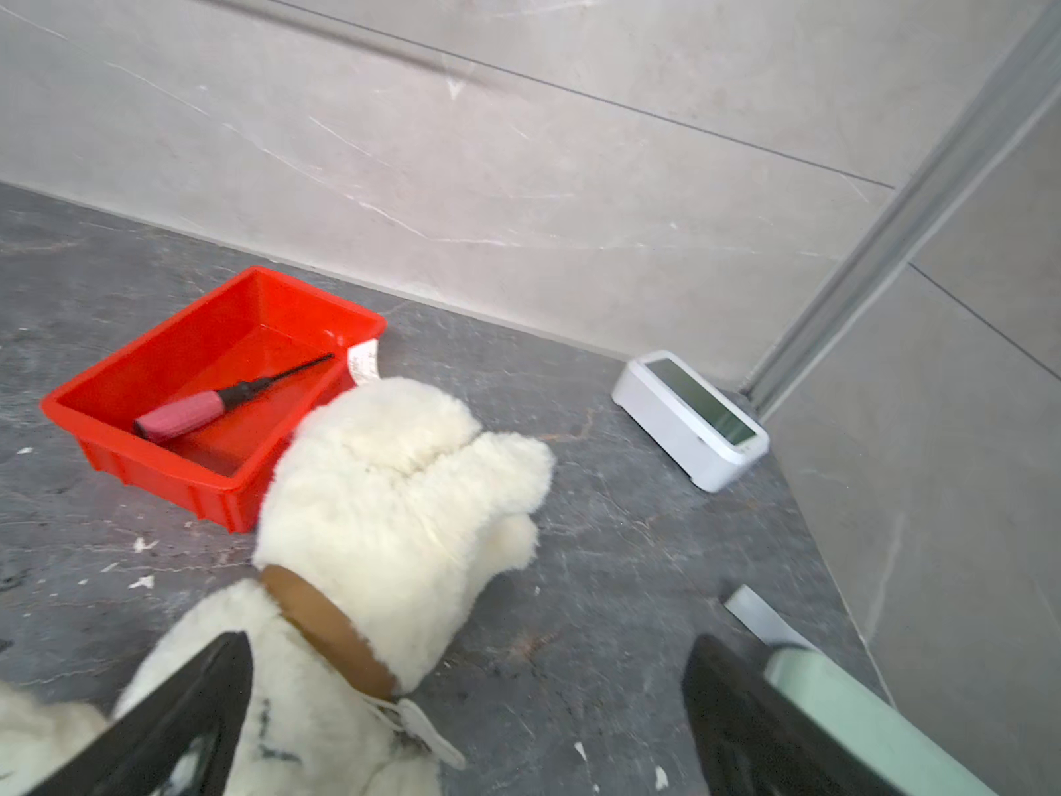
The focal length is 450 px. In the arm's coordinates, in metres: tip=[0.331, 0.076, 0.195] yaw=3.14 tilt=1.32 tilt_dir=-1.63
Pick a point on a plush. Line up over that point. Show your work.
Plush: at (398, 469)
Going straight down, the gripper lands at: (400, 781)
Error right in the image ≈ -0.019 m
Error up in the image ≈ 0.110 m
Image right, in the arm's axes = (cos(yaw), sin(yaw)) = (cos(3.14), sin(3.14)) = (-1.000, 0.002)
Image up, in the arm's axes = (-sin(yaw), cos(yaw)) = (-0.002, -1.000)
Move = error right * image right + error up * image up = -0.019 * (-1.000, 0.002) + 0.110 * (-0.002, -1.000) = (0.019, -0.110) m
Target = tip + move = (0.331, 0.076) + (0.019, -0.110) = (0.350, -0.034) m
Length of the move = sqrt(0.019^2 + (-0.110)^2) = 0.112 m
Already lined up (within 0.02 m)? 0.112 >= 0.02, so no
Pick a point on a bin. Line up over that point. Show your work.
Bin: at (163, 475)
Going straight down, the gripper lands at: (400, 781)
Error right in the image ≈ -0.145 m
Error up in the image ≈ 0.121 m
Image right, in the arm's axes = (cos(yaw), sin(yaw)) = (cos(3.14), sin(3.14)) = (-1.000, 0.002)
Image up, in the arm's axes = (-sin(yaw), cos(yaw)) = (-0.002, -1.000)
Move = error right * image right + error up * image up = -0.145 * (-1.000, 0.002) + 0.121 * (-0.002, -1.000) = (0.145, -0.121) m
Target = tip + move = (0.331, 0.076) + (0.145, -0.121) = (0.476, -0.045) m
Length of the move = sqrt(0.145^2 + (-0.121)^2) = 0.189 m
Already lined up (within 0.02 m)? 0.189 >= 0.02, so no
